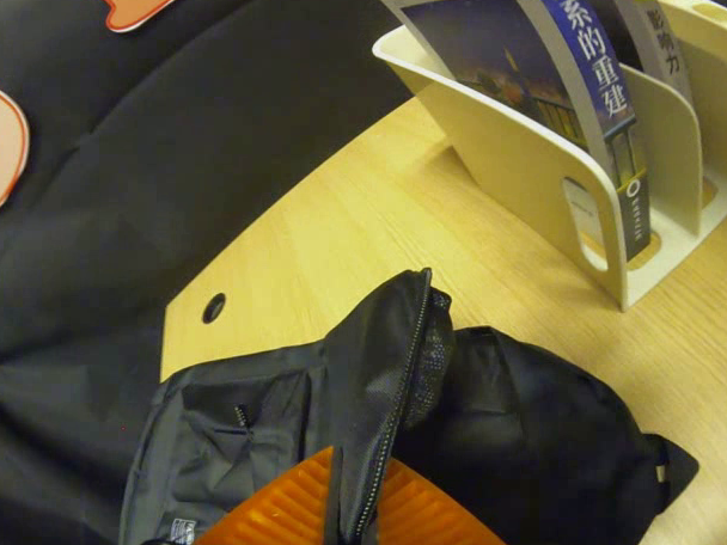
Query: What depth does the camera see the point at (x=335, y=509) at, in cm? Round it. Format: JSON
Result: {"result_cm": 9}
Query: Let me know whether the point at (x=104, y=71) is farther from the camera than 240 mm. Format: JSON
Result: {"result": true}
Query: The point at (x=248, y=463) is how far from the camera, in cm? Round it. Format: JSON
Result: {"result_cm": 26}
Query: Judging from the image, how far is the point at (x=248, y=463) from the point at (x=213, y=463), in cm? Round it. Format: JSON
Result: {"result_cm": 4}
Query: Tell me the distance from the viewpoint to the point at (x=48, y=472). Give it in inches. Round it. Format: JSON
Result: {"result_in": 20}
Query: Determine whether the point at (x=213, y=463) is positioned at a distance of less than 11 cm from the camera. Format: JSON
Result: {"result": false}
